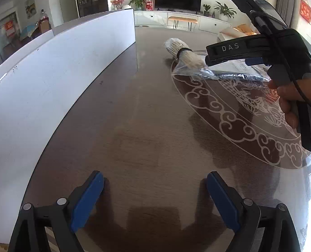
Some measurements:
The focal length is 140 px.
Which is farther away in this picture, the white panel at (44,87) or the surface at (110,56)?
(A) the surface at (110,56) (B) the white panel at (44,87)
(A)
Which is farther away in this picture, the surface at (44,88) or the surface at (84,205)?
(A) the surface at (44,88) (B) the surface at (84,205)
(A)
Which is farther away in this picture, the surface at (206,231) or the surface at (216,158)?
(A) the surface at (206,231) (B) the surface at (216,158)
(B)
